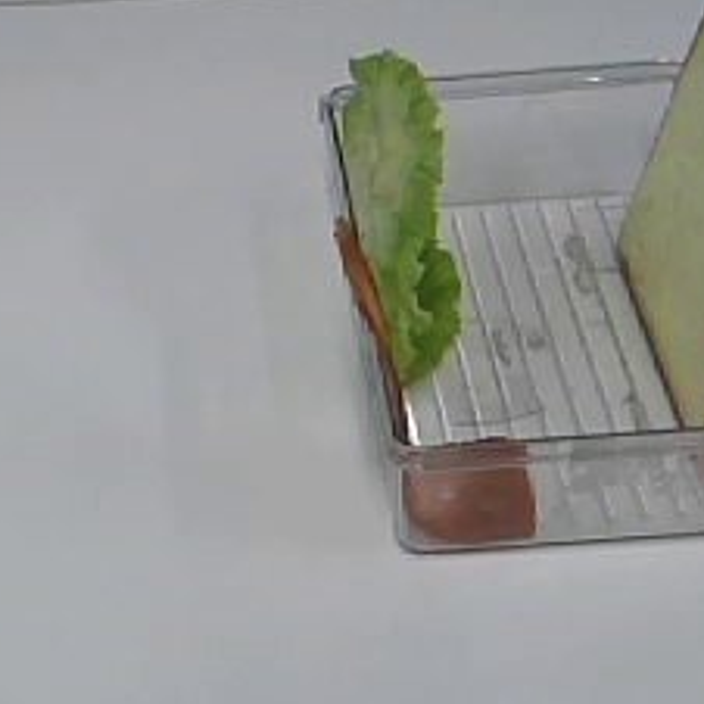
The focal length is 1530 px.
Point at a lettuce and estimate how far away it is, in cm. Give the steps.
Pixel: (403, 200)
Edge pixels: (381, 54), (420, 382)
Apparent span = sqrt((420 - 381)**2 + (382 - 54)**2) = 330 px
Actual span ~ 10.6 cm
Distance = focal length * actual span / apparent span = 1530 * 10.6 / 330 = 49.1 cm
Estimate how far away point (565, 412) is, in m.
0.51
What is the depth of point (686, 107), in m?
0.50
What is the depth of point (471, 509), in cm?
45.8
